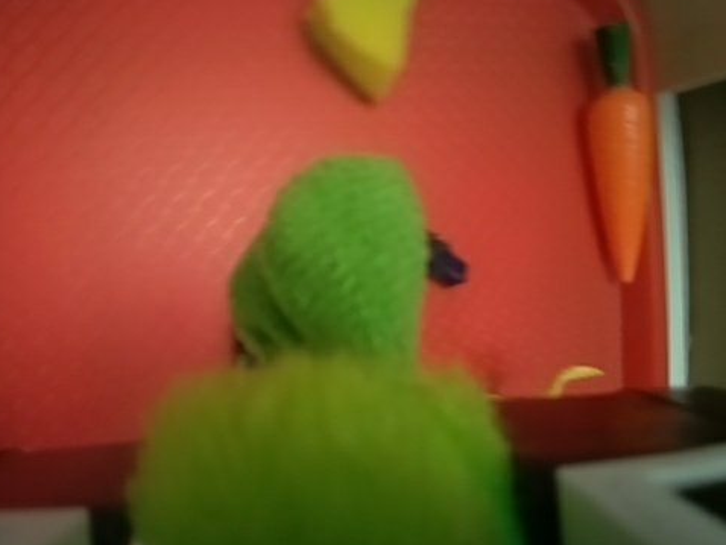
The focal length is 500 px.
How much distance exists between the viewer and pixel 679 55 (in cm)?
24.6

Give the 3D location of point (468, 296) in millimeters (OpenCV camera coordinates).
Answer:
(50, 11, 241)

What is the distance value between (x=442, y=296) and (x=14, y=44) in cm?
20.2

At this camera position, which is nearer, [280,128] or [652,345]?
[280,128]

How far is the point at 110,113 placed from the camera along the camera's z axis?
0.606ft

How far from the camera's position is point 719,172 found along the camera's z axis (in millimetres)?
276

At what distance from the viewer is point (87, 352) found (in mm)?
186

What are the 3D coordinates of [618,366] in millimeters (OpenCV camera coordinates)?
(139, 51, 273)

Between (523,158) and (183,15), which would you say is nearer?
(183,15)

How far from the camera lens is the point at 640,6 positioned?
254 mm

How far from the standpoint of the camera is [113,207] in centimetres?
18.7

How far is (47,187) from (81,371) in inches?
2.83

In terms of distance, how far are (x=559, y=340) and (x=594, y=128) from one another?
10.6cm

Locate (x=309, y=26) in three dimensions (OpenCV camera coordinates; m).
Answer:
(-0.021, -0.097, 0.198)

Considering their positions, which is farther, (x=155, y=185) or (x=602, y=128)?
(x=602, y=128)

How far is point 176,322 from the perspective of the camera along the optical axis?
19.7 centimetres

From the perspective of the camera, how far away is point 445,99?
0.763 ft

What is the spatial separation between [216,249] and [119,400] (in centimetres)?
7.2

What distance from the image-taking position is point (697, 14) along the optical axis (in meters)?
0.233

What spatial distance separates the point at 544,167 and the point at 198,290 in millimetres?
175

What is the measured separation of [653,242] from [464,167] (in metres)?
0.108
